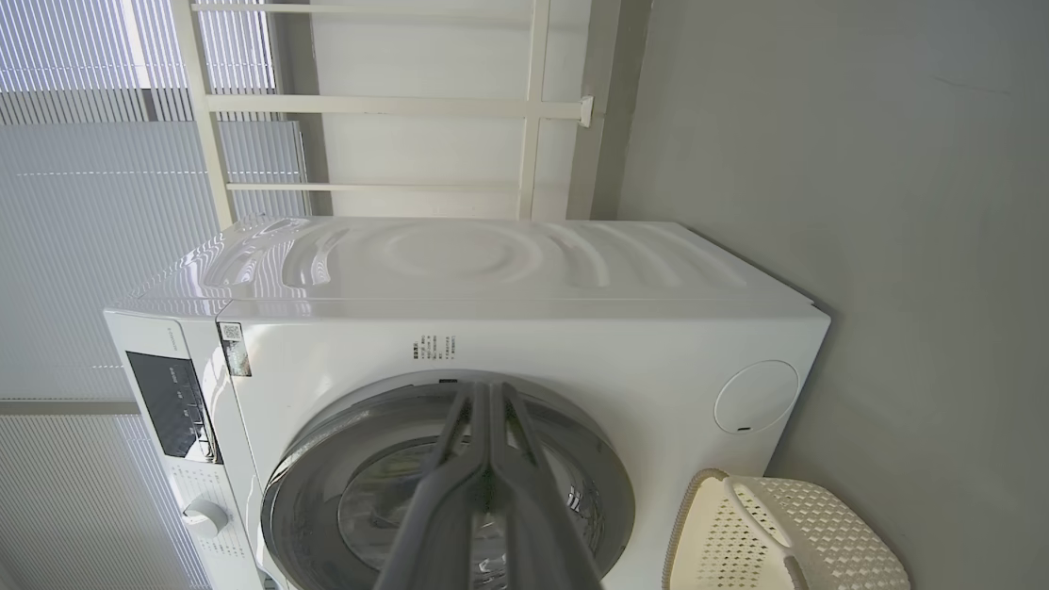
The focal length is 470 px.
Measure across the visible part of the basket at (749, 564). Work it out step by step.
Real span ~ 26.4 cm
Opposite edges: (665, 564), (900, 564)
Span in pixels = 900 - 665 = 235 px
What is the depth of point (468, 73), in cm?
103.1
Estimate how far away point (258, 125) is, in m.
1.058
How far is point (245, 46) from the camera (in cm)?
99.3
